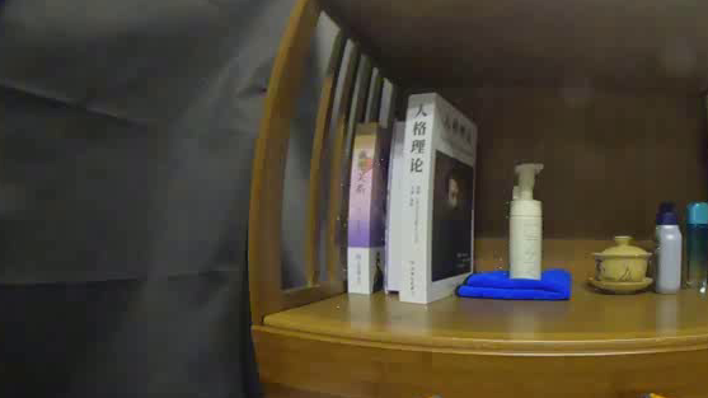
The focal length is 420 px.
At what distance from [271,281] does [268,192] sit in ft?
0.294

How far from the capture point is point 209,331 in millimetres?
887

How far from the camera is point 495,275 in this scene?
50.6 centimetres

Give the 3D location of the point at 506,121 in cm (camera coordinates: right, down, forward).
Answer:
(24.2, -15.0, 64.2)

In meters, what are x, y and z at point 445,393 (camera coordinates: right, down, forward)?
(0.055, 0.163, 0.273)

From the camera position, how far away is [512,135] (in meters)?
0.635

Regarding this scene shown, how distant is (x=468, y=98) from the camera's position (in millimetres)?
674

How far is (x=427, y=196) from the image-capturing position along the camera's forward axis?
0.460 meters

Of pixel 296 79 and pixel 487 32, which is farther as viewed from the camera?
pixel 487 32

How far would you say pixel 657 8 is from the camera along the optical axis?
314mm

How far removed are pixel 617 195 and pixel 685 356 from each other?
1.377ft

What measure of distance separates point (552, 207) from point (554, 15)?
346mm

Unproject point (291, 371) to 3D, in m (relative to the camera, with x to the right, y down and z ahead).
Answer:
(-0.066, 0.160, 0.328)

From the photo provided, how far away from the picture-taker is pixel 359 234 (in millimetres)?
526

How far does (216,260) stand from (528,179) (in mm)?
731

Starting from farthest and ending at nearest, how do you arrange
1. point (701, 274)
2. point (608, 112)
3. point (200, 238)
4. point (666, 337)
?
1. point (200, 238)
2. point (608, 112)
3. point (701, 274)
4. point (666, 337)

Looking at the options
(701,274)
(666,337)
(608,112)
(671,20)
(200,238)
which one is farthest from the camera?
(200,238)

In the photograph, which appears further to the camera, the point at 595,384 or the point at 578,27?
the point at 578,27

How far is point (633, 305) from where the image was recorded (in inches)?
13.93

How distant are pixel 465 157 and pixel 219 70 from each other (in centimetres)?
79.2

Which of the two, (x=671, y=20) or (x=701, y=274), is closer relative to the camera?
(x=671, y=20)

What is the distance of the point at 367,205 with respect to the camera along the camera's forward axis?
1.724 ft

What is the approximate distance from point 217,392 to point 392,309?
0.714 meters
